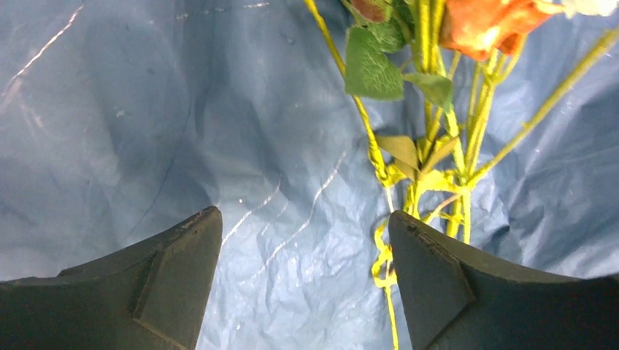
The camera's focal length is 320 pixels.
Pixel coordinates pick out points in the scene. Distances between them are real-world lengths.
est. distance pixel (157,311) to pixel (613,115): 29 cm
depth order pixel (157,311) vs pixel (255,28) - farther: Pixel (255,28)
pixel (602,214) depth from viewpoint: 21 cm
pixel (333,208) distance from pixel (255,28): 11 cm
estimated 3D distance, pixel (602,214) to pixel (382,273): 15 cm
